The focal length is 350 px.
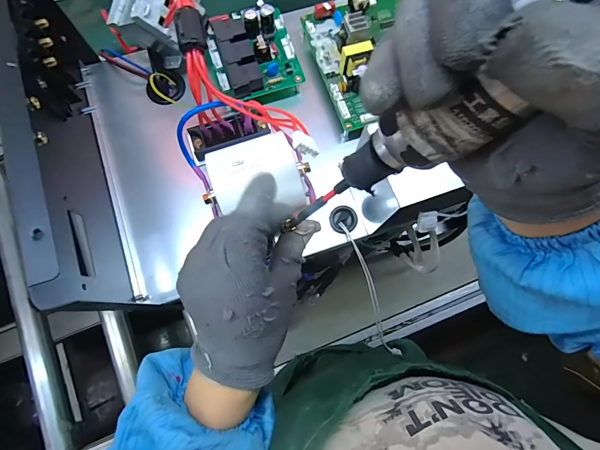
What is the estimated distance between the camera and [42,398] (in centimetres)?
63.3

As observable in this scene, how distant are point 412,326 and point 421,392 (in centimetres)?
44.1

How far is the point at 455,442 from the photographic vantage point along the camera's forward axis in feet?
0.66

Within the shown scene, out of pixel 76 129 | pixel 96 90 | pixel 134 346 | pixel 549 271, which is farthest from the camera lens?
pixel 134 346

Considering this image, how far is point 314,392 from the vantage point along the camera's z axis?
0.28m

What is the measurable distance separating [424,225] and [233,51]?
258mm

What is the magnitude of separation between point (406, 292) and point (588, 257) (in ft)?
1.72

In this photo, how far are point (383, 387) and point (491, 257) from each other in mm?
126

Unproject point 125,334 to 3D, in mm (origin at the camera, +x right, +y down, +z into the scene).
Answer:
(-337, 213, 674)

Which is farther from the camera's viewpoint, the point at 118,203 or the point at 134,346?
the point at 134,346

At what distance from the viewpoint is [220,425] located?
242mm

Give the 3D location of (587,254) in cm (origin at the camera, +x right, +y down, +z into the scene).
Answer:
(15.6, 1.6, 19.0)

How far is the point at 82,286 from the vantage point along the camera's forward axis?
257 millimetres

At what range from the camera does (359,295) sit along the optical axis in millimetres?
669

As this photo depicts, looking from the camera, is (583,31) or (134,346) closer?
(583,31)

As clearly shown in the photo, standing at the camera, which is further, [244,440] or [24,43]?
[24,43]

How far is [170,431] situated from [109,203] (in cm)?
22.7

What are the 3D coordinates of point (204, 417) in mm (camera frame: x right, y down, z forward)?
(-66, 134, 241)

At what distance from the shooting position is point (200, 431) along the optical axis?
0.23m

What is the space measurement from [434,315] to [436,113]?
598 mm

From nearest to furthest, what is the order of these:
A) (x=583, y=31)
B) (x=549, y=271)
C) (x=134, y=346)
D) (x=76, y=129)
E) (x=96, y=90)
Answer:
(x=583, y=31) < (x=549, y=271) < (x=76, y=129) < (x=96, y=90) < (x=134, y=346)

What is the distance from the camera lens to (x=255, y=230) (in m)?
0.21

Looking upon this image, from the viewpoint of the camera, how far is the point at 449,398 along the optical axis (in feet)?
0.76
